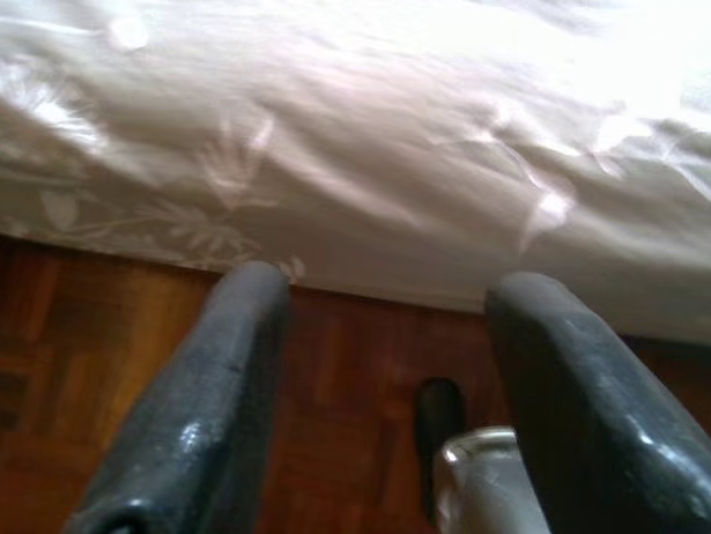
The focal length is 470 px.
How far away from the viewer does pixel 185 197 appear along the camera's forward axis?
12.08 inches

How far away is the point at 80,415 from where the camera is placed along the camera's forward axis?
69.3 cm

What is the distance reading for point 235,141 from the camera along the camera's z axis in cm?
27.6

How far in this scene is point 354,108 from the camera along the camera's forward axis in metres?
0.266

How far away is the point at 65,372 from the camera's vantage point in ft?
2.287

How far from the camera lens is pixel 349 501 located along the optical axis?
2.199 ft

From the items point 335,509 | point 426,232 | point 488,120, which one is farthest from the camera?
point 335,509

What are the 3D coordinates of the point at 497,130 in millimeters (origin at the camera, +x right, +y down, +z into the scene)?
(81, -78, 265)

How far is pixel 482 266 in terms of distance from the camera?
1.050ft

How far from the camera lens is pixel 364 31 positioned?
268 millimetres

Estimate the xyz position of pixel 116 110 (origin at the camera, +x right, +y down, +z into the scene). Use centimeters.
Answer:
(-14.2, -9.3, 27.3)

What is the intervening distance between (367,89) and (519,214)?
11.6 centimetres

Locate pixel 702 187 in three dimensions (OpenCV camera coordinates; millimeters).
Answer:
(201, -46, 266)

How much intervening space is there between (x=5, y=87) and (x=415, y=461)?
24.64 inches

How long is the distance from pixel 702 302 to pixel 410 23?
0.264 m

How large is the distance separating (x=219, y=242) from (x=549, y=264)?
0.804 feet

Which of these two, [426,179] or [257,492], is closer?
[257,492]

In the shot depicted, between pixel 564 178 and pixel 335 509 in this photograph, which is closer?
pixel 564 178

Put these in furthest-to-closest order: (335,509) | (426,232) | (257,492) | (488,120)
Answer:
1. (335,509)
2. (426,232)
3. (488,120)
4. (257,492)

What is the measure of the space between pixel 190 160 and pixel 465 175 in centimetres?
16.6

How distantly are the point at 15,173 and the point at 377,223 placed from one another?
0.817ft

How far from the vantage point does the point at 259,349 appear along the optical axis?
0.236ft
